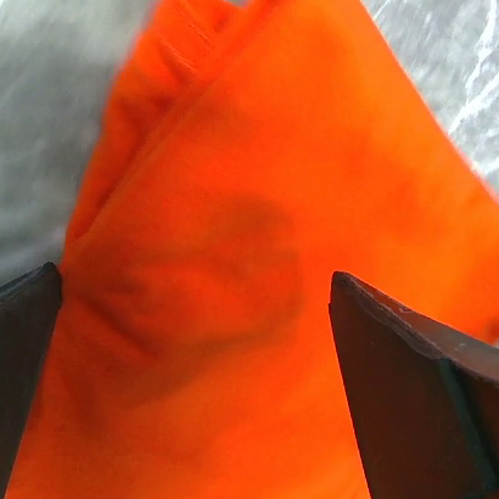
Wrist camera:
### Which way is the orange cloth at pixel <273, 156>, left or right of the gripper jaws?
right

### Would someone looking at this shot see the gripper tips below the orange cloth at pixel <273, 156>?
yes

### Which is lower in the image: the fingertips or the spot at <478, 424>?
the spot at <478, 424>

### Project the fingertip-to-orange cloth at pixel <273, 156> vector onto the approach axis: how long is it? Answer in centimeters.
4.7

